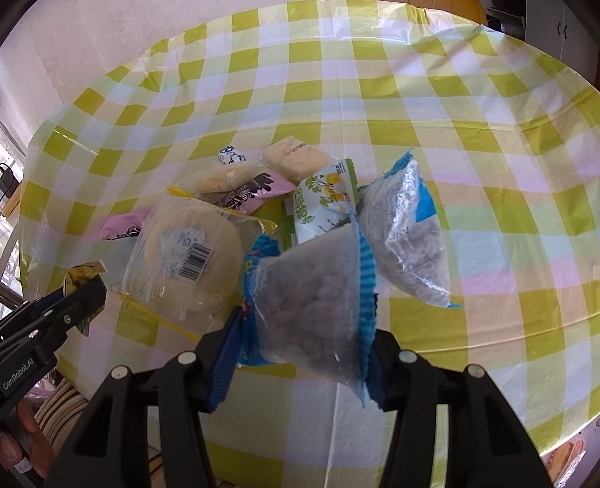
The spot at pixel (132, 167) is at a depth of 30 cm.
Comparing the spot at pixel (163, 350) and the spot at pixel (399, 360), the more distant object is the spot at pixel (163, 350).
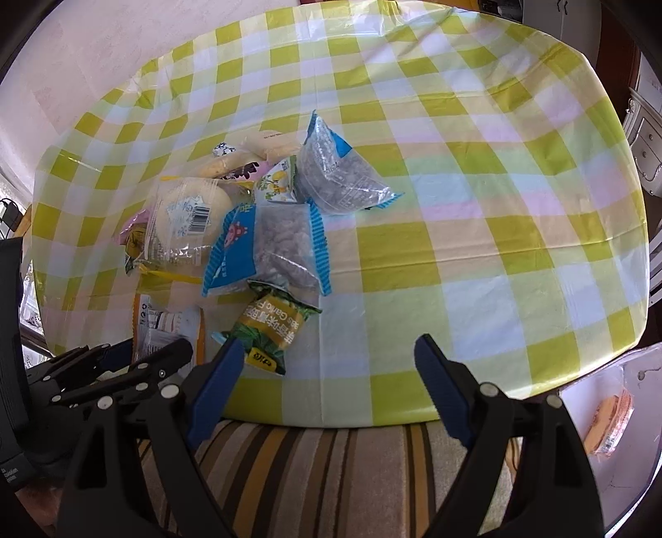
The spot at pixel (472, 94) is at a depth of 25 cm.
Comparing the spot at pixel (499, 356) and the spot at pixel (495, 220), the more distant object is the spot at pixel (495, 220).
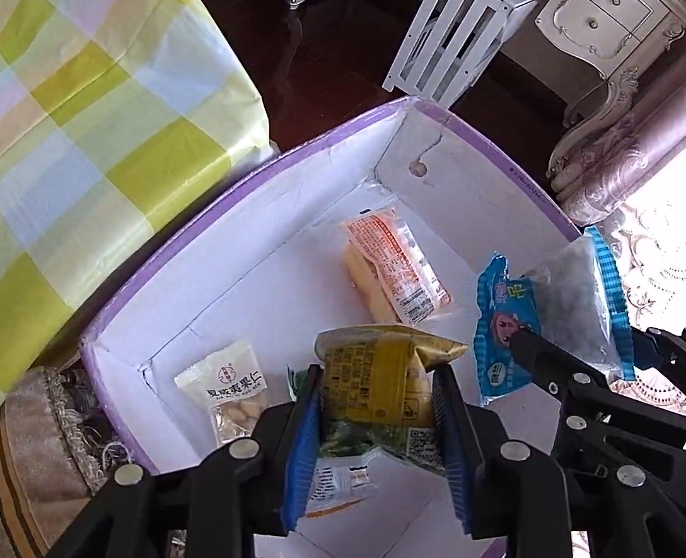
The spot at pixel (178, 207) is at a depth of 19 cm.
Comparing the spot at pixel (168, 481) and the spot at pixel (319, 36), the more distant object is the spot at pixel (319, 36).
